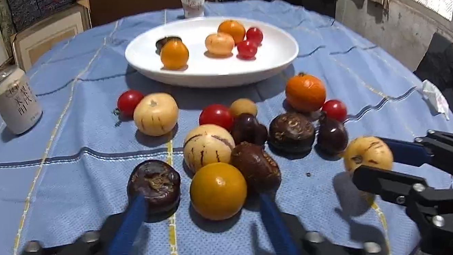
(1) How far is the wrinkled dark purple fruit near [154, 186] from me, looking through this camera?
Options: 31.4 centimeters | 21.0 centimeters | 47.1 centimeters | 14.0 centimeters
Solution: 14.0 centimeters
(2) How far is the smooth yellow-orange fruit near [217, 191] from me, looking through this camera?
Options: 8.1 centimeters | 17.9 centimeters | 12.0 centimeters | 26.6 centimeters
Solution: 12.0 centimeters
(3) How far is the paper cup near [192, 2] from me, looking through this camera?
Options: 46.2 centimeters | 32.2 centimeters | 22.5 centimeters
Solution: 46.2 centimeters
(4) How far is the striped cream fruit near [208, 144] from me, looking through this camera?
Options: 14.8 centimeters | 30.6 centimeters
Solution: 14.8 centimeters
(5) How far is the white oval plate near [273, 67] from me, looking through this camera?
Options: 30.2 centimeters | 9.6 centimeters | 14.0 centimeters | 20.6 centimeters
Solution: 20.6 centimeters
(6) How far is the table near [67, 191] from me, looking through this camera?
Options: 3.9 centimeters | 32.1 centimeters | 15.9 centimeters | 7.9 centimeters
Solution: 15.9 centimeters
